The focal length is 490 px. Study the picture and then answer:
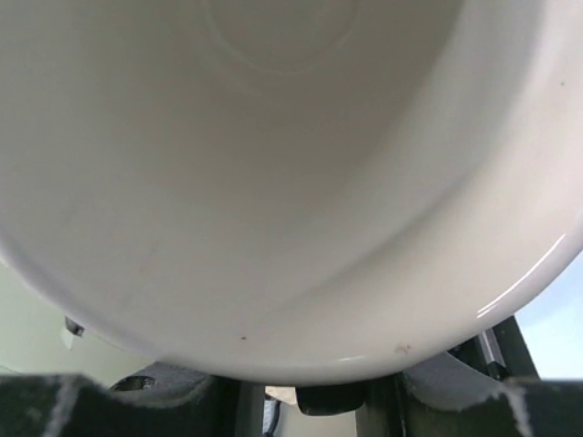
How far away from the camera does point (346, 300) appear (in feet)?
0.282

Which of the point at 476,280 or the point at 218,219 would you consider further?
the point at 218,219

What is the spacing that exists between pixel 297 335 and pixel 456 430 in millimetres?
53

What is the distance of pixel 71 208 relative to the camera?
88 mm

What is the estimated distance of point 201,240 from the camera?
99 millimetres

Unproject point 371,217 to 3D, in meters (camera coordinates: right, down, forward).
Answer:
(0.016, 0.000, 0.099)

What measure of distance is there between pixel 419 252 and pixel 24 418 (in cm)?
7.1

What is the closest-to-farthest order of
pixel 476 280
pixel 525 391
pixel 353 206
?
pixel 525 391, pixel 476 280, pixel 353 206

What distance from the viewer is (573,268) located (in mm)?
507

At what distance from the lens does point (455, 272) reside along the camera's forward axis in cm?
8.5

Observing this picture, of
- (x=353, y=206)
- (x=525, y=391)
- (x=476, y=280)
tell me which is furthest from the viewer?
(x=353, y=206)

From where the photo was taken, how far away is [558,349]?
1.550 feet

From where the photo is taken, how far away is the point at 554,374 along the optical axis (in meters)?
0.462

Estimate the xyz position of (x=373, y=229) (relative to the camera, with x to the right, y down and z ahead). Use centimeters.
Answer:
(1.6, 0.2, 9.7)

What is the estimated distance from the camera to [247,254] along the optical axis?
97 millimetres

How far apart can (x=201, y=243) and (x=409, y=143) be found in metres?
0.049

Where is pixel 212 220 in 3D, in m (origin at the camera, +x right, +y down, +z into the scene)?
(-0.016, 0.001, 0.103)

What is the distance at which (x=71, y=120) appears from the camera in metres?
0.094

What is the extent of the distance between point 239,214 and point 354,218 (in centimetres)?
2.4

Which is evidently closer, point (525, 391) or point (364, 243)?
point (525, 391)

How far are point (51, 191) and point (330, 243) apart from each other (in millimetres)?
51

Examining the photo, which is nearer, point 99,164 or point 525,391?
point 525,391

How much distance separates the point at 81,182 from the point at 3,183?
0.045 ft
